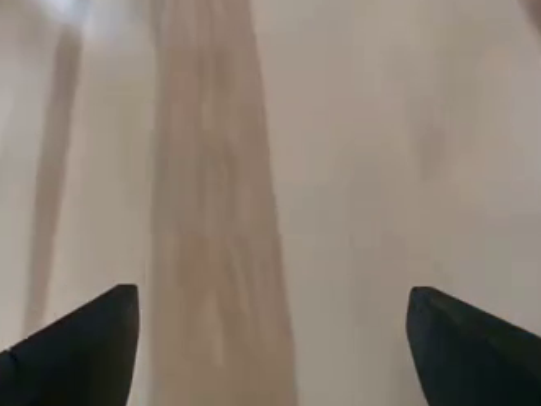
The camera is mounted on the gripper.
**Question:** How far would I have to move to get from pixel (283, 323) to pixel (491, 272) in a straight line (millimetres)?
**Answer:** 54 mm or so.

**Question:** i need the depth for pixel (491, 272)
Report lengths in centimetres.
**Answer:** Somewhere near 13.3 cm.

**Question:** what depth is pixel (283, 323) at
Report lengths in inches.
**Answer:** 5.7 in or so.

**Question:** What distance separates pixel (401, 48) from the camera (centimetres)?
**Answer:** It's about 17.9 cm away.

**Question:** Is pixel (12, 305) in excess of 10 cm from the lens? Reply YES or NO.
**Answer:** YES

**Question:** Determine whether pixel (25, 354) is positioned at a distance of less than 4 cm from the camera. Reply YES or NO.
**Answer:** NO

